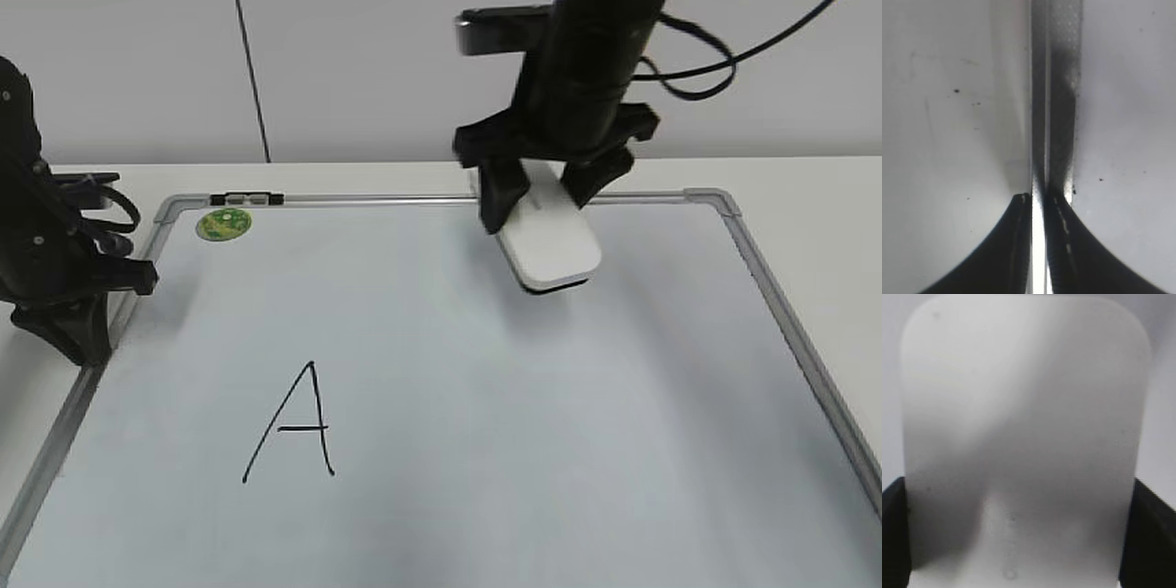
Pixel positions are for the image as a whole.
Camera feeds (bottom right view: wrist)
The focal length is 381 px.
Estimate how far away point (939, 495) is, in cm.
10.6
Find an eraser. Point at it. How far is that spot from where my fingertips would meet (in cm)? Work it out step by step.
Where the fingertips would meet: at (1013, 500), depth ≈ 12.1 cm
Eraser: at (1023, 426), depth ≈ 9.9 cm
Forward = object depth − fingertip depth = 9.9 − 12.1 = -2.2 cm
Right of the fingertips ≈ 0.3 cm
Down from the fingertips ≈ -2.4 cm
Straight-line distance = √(forward² + right² + down²) = √((-2.2)² + 0.3² + (-2.4)²) = 3.3 cm
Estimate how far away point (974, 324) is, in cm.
9.2
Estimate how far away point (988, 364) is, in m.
0.095
